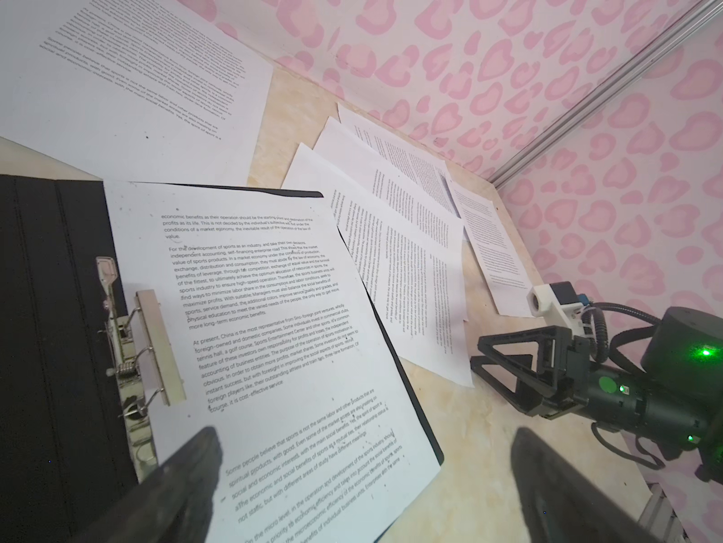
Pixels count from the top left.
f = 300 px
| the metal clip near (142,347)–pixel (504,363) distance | 32 cm |
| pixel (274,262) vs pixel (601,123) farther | pixel (601,123) |
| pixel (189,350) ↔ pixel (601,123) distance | 94 cm |
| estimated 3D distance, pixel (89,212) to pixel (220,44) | 30 cm |
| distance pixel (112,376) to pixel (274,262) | 14 cm |
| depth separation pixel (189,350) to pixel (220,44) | 19 cm |
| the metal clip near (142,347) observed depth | 19 cm |
